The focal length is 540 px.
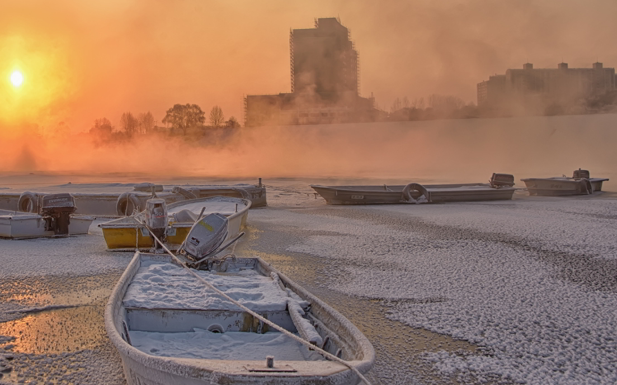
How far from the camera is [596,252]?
624 inches

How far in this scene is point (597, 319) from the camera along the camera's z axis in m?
9.73

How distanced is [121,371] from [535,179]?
111 ft

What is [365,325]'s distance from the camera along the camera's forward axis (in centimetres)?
902

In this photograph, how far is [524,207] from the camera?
27577 mm

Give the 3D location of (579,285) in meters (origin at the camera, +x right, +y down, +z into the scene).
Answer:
(5.41, 1.83, 12.13)

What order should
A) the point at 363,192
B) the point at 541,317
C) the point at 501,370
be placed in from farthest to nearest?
the point at 363,192 → the point at 541,317 → the point at 501,370

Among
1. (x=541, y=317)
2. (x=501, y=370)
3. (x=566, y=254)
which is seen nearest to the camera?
(x=501, y=370)

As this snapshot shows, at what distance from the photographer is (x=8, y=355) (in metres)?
6.89

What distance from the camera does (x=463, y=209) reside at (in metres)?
26.6

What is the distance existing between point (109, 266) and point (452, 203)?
20.9 metres

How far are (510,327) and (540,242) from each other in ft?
30.1

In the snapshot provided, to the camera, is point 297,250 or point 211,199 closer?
point 297,250

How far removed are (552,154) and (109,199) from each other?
2122 inches

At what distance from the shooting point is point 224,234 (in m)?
11.3

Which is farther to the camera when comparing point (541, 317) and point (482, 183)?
point (482, 183)

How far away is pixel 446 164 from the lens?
62.8 metres

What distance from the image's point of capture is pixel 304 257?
1472cm

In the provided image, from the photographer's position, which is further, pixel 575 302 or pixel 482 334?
pixel 575 302

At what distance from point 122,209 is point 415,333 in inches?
643

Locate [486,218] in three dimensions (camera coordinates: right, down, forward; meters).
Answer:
(6.99, 0.96, 23.08)

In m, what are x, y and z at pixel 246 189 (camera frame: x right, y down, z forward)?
(-3.22, -0.19, 27.10)

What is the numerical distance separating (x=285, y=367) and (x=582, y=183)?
3380 centimetres
